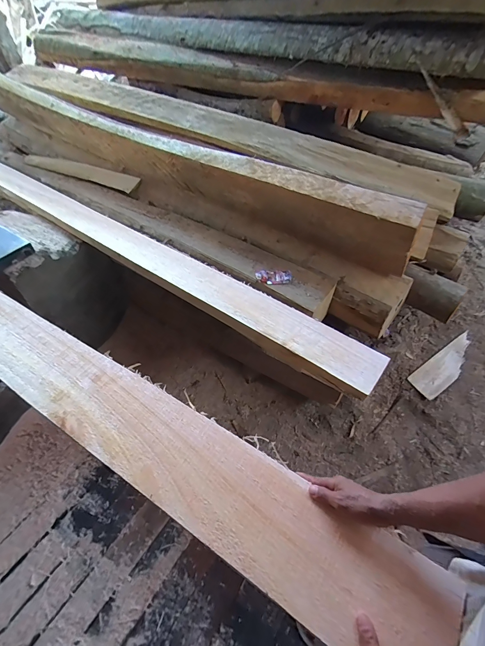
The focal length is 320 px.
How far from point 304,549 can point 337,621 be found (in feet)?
0.312

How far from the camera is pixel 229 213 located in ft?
5.138

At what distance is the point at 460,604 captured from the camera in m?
0.481

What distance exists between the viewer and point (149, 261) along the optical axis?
1.272 meters

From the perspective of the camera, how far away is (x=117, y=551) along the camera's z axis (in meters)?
1.213

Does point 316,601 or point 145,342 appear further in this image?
point 145,342

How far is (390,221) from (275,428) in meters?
1.028

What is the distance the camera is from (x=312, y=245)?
1386 millimetres

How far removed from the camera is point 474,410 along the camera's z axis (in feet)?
4.710

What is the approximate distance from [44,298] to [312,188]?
1.238m

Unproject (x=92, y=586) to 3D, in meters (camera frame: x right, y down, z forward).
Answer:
(-0.541, 0.950, 1.140)

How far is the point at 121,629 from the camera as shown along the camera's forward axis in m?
1.064

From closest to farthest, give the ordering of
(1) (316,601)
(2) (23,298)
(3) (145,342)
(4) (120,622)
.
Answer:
(1) (316,601) → (4) (120,622) → (2) (23,298) → (3) (145,342)

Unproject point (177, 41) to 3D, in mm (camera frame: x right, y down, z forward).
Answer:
(-416, -1813, 2039)

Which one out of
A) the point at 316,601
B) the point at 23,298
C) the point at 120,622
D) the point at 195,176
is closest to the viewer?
the point at 316,601

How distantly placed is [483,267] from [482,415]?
3.090ft

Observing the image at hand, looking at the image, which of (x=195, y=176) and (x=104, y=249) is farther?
(x=195, y=176)

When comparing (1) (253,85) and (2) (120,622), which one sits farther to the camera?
(1) (253,85)

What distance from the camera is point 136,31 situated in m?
2.122

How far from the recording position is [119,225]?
151.6 centimetres

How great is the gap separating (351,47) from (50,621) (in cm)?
259.6

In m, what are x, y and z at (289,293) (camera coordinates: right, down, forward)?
(0.183, -0.113, 1.223)

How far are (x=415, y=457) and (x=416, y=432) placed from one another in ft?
0.357
